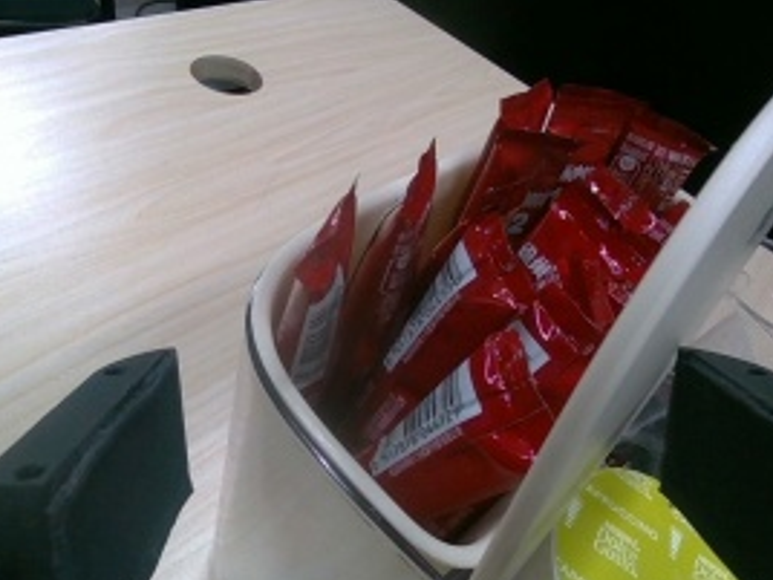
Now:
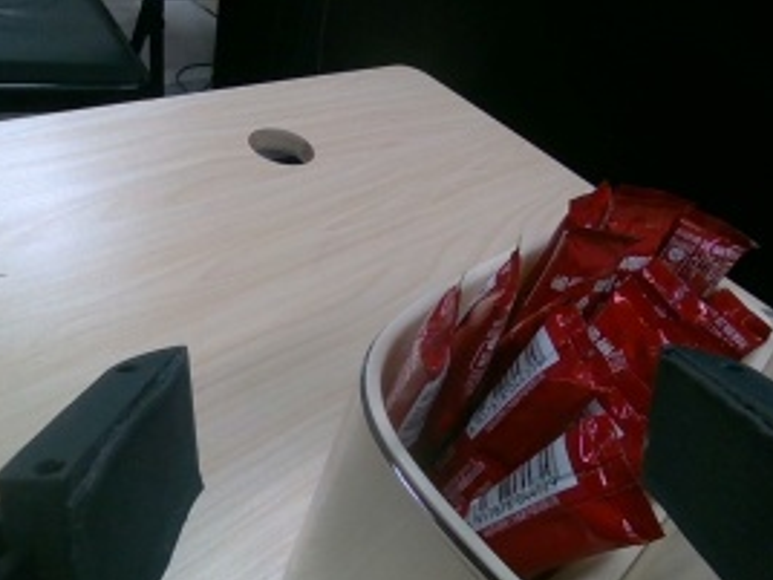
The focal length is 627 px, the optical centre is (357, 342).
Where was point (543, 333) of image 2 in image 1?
[461, 248]
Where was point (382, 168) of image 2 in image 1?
[337, 96]
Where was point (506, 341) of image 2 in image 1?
[426, 262]
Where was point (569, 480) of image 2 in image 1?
[473, 408]
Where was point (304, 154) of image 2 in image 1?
[252, 82]
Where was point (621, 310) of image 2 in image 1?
[561, 224]
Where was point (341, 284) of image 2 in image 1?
[290, 219]
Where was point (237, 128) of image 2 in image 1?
[182, 55]
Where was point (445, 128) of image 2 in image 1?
[408, 52]
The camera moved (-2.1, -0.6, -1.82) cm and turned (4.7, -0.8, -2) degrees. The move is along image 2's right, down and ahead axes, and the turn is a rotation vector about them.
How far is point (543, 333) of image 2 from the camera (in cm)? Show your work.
Match in image 1: (461, 248)
Lens distortion: small
Corrected for the turn = (461, 248) rotated by (-4.7, 0.8, 2) degrees = (471, 304)
Disparity in x = 471 − 543 = -72 px
Pixels from centre = 471 − 357 = 114 px
Depth = (focal length × move right − pixels from centre × move ahead) ÷ disparity = (627 × (-2.1) − 114 × (-1.82)) ÷ (-72) = (-1316.7 − (-207.48)) ÷ (-72) = -1109.22 ÷ (-72) = 15.4 cm
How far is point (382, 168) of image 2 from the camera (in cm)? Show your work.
Match in image 1: (337, 96)
Lens distortion: small
Corrected for the turn = (337, 96) rotated by (-4.7, 0.8, 2) degrees = (354, 153)
Disparity in x = 354 − 382 = -28 px
Pixels from centre = 354 − 357 = -3 px
Depth = (focal length × move right − pixels from centre × move ahead) ÷ disparity = (627 × (-2.1) − (-3) × (-1.82)) ÷ (-28) = (-1316.7 − 5.46) ÷ (-28) = -1322.16 ÷ (-28) = 47.2 cm
